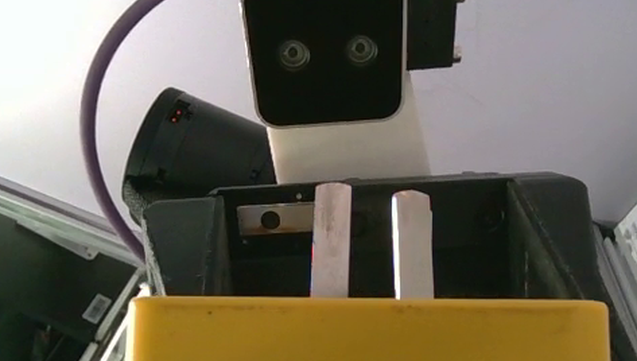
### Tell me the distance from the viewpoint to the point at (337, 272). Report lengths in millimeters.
Around 95 mm

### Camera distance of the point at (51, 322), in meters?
Around 0.744 m

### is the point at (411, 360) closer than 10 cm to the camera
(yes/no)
Yes

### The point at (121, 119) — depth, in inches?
Around 26.1 in

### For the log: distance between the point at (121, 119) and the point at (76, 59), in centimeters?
Around 7.4 cm

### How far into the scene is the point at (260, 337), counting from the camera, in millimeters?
Around 70 mm

